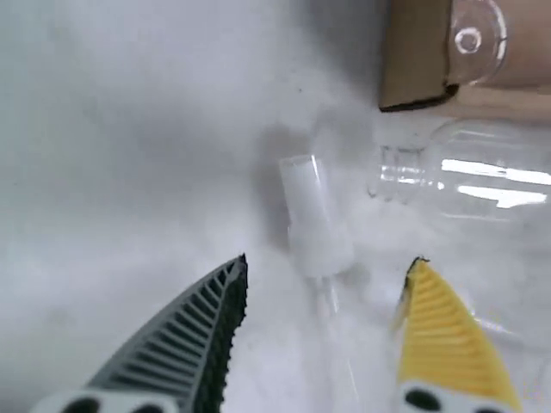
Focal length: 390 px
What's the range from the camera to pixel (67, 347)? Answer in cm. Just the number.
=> 15.5
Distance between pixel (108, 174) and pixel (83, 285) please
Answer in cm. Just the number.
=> 4.5
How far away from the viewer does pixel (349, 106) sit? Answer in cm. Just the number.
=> 14.6
